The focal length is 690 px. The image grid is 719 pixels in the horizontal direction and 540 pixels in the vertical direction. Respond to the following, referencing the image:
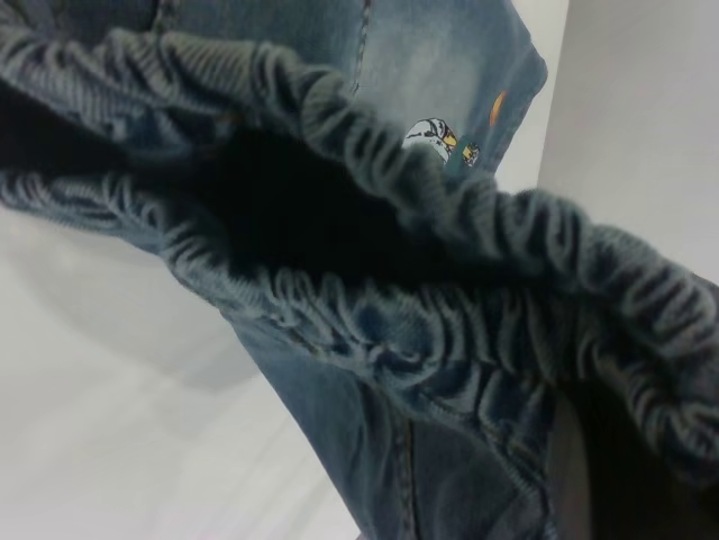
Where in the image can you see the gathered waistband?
(449, 316)

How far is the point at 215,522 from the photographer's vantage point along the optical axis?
0.414 meters

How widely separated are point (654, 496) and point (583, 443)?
1.5 centimetres

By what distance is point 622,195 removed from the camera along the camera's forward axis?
717 mm

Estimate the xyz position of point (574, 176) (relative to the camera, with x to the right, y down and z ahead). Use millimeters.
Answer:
(221, -110, 737)

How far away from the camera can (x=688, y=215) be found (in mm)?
680

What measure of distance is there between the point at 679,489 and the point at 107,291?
22.2 centimetres

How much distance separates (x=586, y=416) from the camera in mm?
109

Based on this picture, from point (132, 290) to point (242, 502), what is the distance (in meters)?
0.207

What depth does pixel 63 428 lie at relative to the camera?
281 millimetres

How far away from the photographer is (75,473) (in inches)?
11.78

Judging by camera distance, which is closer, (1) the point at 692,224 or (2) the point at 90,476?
(2) the point at 90,476

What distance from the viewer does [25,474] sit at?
27.7 cm

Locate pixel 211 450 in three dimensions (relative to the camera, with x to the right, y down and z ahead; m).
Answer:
(-0.084, 0.093, 0.374)

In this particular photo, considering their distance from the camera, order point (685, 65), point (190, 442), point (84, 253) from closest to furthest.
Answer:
1. point (84, 253)
2. point (190, 442)
3. point (685, 65)

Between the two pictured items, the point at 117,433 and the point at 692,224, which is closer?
the point at 117,433

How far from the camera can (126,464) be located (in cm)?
32.3

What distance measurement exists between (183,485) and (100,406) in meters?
0.096
